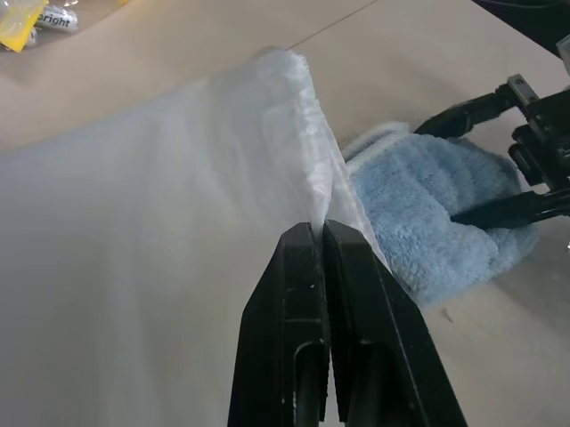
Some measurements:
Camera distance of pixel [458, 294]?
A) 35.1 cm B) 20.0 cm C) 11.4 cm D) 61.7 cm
B) 20.0 cm
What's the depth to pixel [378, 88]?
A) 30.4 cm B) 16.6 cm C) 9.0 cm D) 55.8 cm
A) 30.4 cm
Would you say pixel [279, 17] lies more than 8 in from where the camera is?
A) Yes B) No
A) Yes
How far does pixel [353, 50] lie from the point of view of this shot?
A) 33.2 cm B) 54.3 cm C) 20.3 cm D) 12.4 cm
A) 33.2 cm
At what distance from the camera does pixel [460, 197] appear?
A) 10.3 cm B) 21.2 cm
B) 21.2 cm
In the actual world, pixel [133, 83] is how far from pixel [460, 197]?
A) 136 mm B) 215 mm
B) 215 mm
